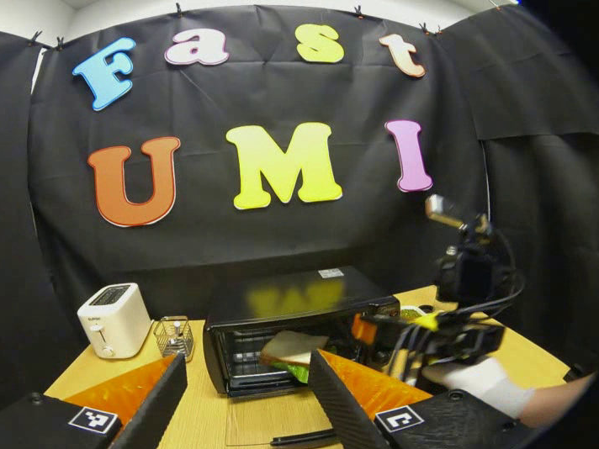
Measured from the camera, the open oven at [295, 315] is 0.379 metres away.
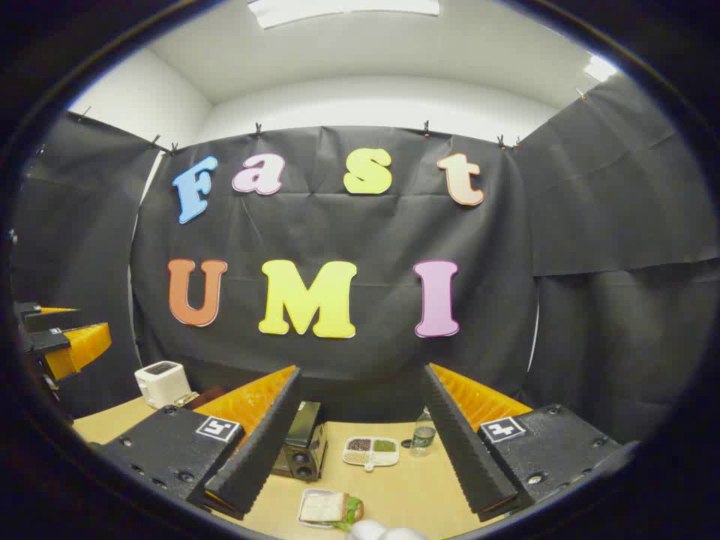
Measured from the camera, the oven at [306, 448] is 0.341 metres away.
